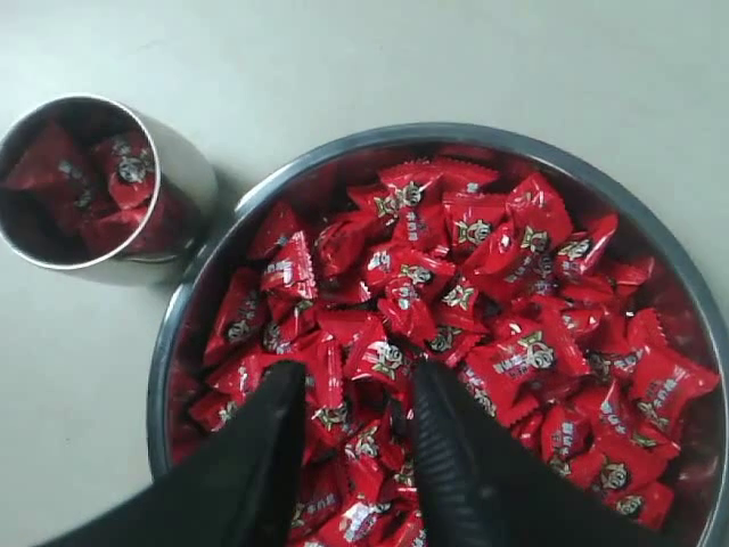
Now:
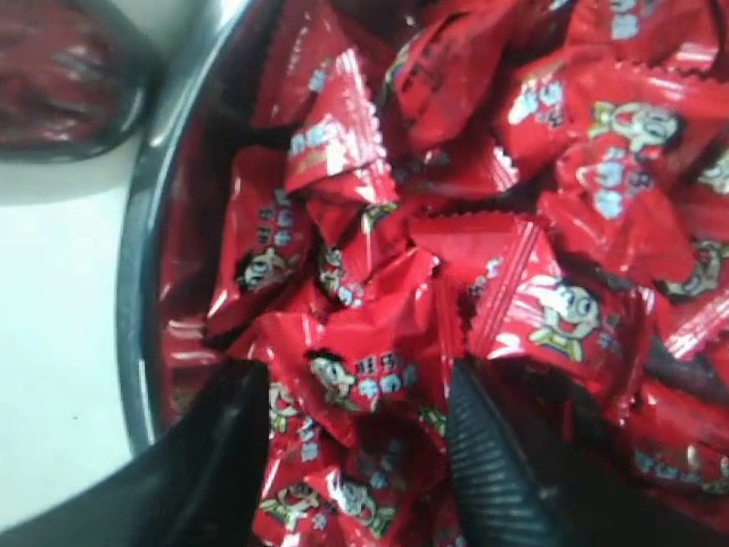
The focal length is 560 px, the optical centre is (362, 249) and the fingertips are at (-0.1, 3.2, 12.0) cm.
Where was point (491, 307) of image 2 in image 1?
[355, 354]
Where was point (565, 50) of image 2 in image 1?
[391, 242]
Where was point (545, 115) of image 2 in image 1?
[382, 267]
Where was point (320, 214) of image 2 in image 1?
[274, 305]
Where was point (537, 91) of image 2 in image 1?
[380, 257]
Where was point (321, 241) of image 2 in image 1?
[269, 320]
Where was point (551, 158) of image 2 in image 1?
[384, 285]
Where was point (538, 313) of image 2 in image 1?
[376, 357]
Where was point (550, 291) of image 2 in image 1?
[382, 347]
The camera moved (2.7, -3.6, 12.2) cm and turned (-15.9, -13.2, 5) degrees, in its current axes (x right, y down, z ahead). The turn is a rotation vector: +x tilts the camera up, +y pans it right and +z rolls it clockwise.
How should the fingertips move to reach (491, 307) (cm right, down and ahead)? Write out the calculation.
Same point in image 1: (355, 354)
Lens distortion: small
Without the rotation = (355, 354) rotated by (15.9, 13.2, -5) degrees = (488, 192)
Parallax in y = 192 - 307 = -115 px
Pixels from centre = 192 - 249 = -57 px
Depth = (focal length · move down - pixels from centre · move ahead) / parallax = (560 · (-3.6) - (-57) · 12.2) / (-115) = (-2016 - (-695.4)) / (-115) = -1320.6 / (-115) = 11.5 cm
Right of the camera = (x - centre x) · depth / focal length = (491 - 362) · 11.5 / 560 = 2.6 cm
Down from the camera = (y - centre y) · depth / focal length = (307 - 249) · 11.5 / 560 = 1.2 cm
From the fingertips = (right, down, depth) - fingertips = (2.6, 1.2, 11.5) - (-0.1, 3.2, 12.0) = (2.7, -2.0, -0.5) cm
Between the fingers? no
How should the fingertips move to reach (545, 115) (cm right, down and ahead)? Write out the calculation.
Same point in image 1: (382, 267)
Lens distortion: small
Without the rotation = (382, 267) rotated by (15.9, 13.2, -5) degrees = (513, 98)
Parallax in x = 513 - 545 = -32 px
Pixels from centre = 513 - 362 = 151 px
Depth = (focal length · move right - pixels from centre · move ahead) / parallax = (560 · 2.7 - 151 · 12.2) / (-32) = (1512 - 1842.2) / (-32) = -330.2 / (-32) = 10.3 cm
Right of the camera = (x - centre x) · depth / focal length = (545 - 362) · 10.3 / 560 = 3.4 cm
Down from the camera = (y - centre y) · depth / focal length = (115 - 249) · 10.3 / 560 = -2.5 cm
From the fingertips = (right, down, depth) - fingertips = (3.4, -2.5, 10.3) - (-0.1, 3.2, 12.0) = (3.5, -5.7, -1.7) cm
Between the fingers? no
